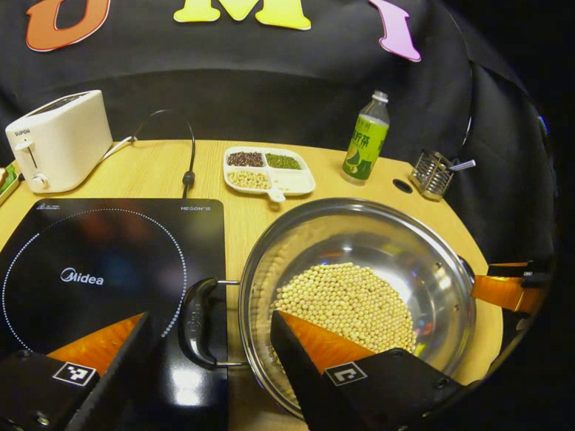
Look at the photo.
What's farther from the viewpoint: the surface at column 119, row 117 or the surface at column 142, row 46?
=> The surface at column 119, row 117 lies farther out.
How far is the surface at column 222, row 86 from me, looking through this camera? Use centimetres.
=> I'd say 46.8 cm.
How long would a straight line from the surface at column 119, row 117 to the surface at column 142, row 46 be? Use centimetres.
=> They're about 21.9 cm apart.
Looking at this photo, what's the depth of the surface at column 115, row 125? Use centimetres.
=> Estimated at 43.4 cm.
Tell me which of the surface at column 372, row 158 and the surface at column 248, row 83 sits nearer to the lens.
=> Should be the surface at column 372, row 158.
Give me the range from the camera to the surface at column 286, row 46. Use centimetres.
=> That's 43.6 cm.
